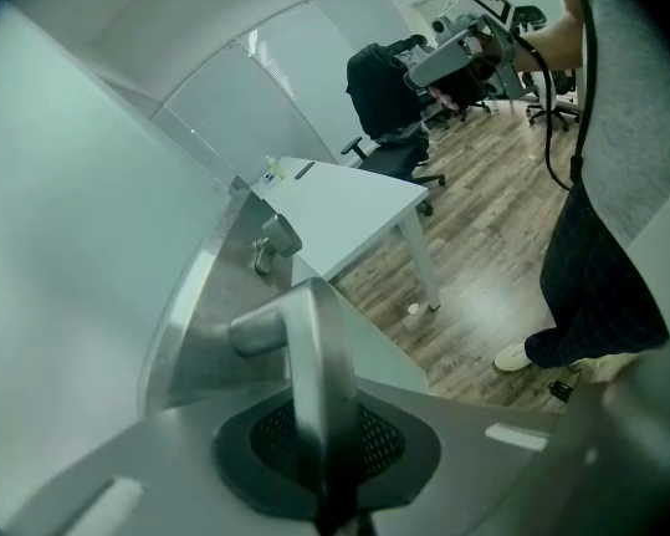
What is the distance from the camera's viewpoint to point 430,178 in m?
1.40

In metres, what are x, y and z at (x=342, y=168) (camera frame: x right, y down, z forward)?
(0.039, -0.463, 0.822)

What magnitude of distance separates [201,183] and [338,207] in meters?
0.82

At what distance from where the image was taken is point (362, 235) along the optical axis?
486mm

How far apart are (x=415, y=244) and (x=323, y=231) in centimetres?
31.5

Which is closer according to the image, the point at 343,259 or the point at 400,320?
the point at 343,259

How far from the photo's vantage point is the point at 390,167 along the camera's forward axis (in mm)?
1115

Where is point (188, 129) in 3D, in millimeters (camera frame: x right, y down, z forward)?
(-1537, -1535, 1427)

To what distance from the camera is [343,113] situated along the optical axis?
2.10 m

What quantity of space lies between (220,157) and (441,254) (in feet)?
8.10

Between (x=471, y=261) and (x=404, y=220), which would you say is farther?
(x=471, y=261)

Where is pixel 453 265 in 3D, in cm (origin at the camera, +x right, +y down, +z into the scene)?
(69.9, -2.2, 102.1)

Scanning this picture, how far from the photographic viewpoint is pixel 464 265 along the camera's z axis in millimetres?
978

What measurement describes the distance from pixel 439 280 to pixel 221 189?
4.852ft

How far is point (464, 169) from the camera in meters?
1.36

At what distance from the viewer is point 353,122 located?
220.8 cm

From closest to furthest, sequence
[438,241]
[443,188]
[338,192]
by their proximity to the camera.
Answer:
[338,192] < [438,241] < [443,188]

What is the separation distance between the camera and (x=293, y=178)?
3.887ft

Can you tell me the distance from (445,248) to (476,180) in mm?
697

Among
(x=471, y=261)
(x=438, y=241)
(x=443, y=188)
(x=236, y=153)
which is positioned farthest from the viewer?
(x=236, y=153)

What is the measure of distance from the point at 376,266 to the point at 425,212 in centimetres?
56.7

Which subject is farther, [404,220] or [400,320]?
[400,320]

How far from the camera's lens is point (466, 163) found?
137.4cm
